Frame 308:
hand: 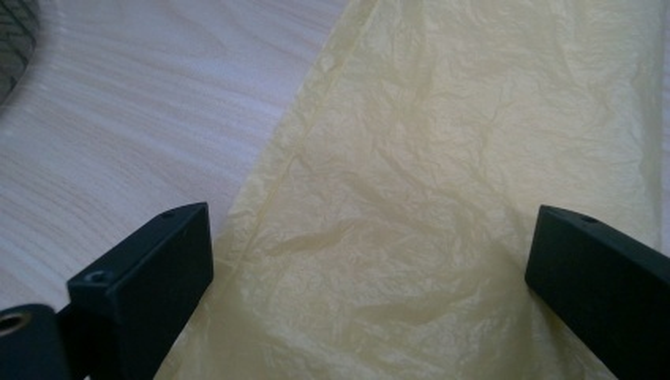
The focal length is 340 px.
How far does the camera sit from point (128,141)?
12 cm
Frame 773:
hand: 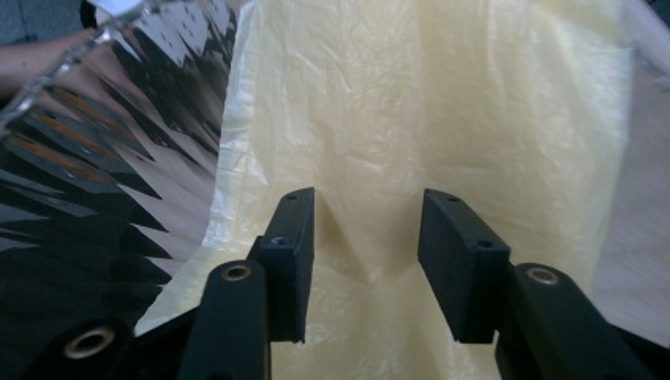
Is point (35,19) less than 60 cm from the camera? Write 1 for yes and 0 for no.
0
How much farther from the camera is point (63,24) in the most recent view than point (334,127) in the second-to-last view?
110 cm
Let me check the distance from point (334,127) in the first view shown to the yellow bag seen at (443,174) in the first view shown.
4 cm
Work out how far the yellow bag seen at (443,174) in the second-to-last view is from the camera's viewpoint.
11 cm
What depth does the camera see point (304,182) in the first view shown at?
11 cm
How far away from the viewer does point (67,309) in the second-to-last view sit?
5 cm
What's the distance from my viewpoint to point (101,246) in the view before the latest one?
11 cm
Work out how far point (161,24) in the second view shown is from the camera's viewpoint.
27 cm
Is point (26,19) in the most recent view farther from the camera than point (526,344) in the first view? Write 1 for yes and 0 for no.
1
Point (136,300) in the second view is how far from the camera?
34 cm
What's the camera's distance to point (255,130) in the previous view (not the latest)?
12 cm
